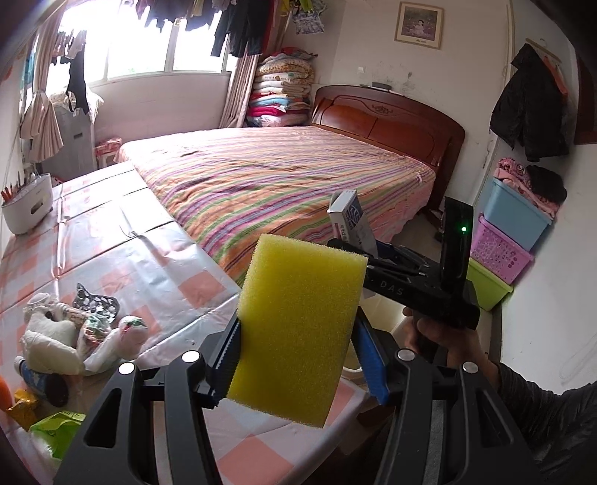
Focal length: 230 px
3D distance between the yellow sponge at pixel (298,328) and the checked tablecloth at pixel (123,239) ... 445 millimetres
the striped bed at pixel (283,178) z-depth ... 692 millimetres
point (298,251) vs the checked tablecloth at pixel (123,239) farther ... the checked tablecloth at pixel (123,239)
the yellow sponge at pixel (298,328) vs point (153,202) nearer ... the yellow sponge at pixel (298,328)
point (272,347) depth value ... 98 millimetres
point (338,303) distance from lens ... 100 millimetres
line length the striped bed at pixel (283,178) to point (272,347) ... 656 millimetres
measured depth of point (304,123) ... 2468 millimetres
